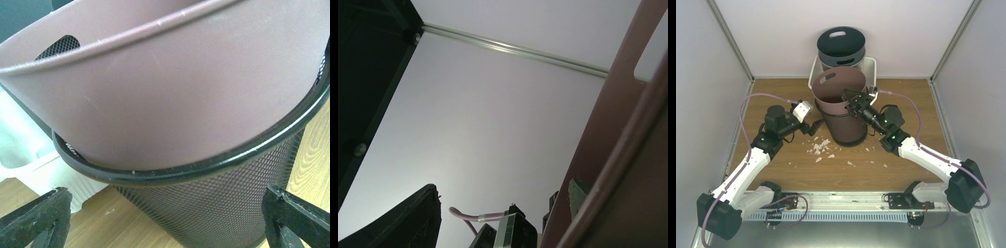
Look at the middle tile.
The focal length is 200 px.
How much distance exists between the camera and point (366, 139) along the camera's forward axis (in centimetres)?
230.0

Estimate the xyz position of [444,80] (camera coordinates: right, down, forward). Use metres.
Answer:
(-0.232, -0.170, 0.780)

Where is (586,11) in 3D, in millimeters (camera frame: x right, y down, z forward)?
(222, -302, 533)

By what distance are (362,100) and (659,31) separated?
270.4 centimetres

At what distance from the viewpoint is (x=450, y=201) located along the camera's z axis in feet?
2.206

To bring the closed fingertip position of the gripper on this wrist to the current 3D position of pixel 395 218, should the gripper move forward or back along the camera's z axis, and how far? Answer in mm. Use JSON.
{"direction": "back", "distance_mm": 30}

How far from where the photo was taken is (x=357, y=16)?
2333 millimetres

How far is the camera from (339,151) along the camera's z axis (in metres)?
2.199

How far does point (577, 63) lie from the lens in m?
0.751

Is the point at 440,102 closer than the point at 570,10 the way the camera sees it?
No

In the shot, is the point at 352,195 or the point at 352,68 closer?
the point at 352,195

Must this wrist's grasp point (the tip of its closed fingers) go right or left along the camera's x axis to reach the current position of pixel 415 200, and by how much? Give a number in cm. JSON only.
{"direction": "left", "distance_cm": 3.5}

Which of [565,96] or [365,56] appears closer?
[565,96]

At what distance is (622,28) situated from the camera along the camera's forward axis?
544 mm

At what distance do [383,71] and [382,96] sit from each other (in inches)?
11.84

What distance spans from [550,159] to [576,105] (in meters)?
0.222

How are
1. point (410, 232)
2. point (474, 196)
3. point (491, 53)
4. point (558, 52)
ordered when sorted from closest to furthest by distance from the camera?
point (410, 232) < point (474, 196) < point (558, 52) < point (491, 53)

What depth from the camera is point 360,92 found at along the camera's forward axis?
2.284 meters

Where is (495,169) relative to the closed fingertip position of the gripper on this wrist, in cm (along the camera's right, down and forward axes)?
(-3.1, 12.0, 59.5)

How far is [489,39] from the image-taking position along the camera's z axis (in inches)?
30.90

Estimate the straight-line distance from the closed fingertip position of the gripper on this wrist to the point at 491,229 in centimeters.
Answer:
22.3

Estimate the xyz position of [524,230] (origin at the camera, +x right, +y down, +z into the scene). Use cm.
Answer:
(2.1, 10.9, 20.8)

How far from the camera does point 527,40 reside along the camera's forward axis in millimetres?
726

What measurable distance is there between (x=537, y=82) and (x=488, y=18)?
0.284m

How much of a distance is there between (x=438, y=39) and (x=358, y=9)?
7.336ft

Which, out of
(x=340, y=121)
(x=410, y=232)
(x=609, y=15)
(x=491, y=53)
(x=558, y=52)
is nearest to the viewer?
(x=410, y=232)

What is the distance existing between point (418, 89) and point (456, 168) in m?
0.342
